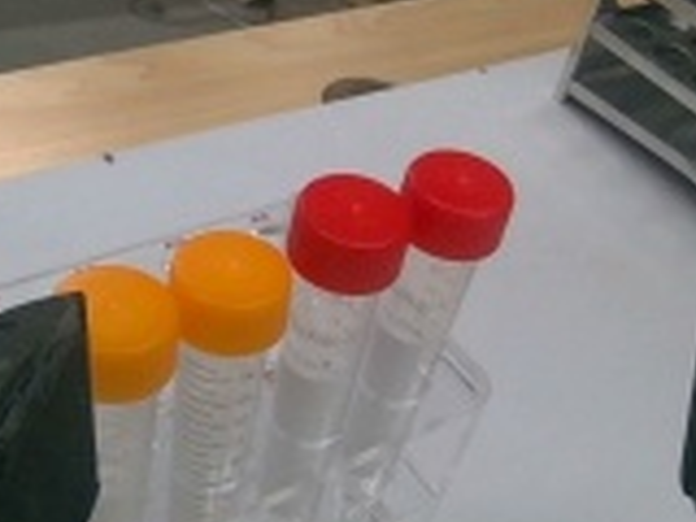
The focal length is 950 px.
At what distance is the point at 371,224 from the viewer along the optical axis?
6.43 inches

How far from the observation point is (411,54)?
52.3 centimetres

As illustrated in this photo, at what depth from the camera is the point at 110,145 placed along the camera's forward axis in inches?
16.32

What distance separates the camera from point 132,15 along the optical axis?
186.7 centimetres

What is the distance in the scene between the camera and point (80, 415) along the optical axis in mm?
92

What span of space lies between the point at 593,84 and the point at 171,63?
0.20 meters

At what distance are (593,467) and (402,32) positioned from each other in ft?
1.02

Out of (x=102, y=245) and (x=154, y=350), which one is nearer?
(x=154, y=350)

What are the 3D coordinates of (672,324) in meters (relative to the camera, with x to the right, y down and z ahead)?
(0.121, 0.024, 0.362)

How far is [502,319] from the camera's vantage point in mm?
345

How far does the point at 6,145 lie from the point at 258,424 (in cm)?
25.9

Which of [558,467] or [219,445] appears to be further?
[558,467]

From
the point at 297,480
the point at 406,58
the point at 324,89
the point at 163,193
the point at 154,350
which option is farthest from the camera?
the point at 406,58

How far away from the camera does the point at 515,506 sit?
282 millimetres

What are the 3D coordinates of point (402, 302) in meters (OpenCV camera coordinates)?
(0.011, 0.008, 0.190)

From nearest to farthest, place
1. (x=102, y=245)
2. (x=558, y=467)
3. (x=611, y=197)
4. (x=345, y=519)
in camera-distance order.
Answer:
(x=345, y=519) → (x=558, y=467) → (x=102, y=245) → (x=611, y=197)

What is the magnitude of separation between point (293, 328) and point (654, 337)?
8.52 inches

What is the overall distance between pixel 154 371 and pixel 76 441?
55 millimetres

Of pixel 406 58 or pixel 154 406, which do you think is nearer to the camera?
pixel 154 406

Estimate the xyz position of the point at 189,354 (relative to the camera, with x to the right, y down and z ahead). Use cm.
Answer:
(-2.7, 1.6, 15.9)

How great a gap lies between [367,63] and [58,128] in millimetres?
170

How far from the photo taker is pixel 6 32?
68.54 inches

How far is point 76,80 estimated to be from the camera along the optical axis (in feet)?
1.47
